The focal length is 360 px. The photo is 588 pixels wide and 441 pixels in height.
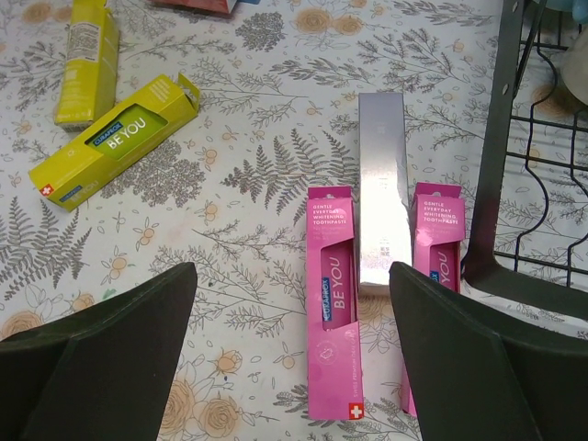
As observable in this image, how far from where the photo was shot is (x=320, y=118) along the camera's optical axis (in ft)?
1.170

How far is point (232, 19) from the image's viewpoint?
1.381 ft

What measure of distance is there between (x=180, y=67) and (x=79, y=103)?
11.4 cm

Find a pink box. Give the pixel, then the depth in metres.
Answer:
(335, 294), 0.266 metres

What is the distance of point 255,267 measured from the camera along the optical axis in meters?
0.306

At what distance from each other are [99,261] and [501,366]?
33.2cm

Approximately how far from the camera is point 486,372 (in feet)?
0.241

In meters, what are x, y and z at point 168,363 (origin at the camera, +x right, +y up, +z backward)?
(-0.041, -0.045, -0.118)

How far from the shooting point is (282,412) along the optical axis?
0.263 meters

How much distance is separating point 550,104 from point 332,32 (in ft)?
0.759

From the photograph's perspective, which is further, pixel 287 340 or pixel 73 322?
pixel 287 340

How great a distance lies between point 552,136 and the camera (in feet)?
1.063

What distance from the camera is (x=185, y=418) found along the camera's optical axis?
0.268 m

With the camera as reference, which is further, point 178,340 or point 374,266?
point 374,266

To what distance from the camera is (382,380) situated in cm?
26.5

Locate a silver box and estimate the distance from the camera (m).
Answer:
(383, 202), 0.271 m

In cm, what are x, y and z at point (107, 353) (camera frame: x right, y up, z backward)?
(-4.2, -2.9, -8.0)

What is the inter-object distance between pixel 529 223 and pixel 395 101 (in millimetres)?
151
